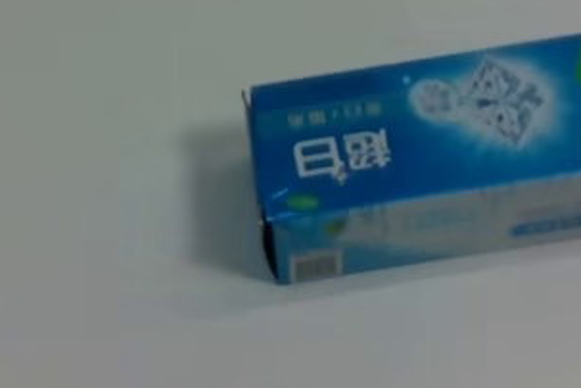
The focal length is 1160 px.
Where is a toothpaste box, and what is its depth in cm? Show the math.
Location: (549, 160)
Edges: (545, 40), (576, 236)
Span in the image = sqrt((576 - 545)**2 + (236 - 40)**2) = 198 px
True span ~ 6.6 cm
Depth = focal length * true span / span in the image = 1160 * 6.6 / 198 = 38.7 cm
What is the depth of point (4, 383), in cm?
38.0
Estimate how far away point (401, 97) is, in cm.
38.8
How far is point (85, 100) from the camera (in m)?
0.453
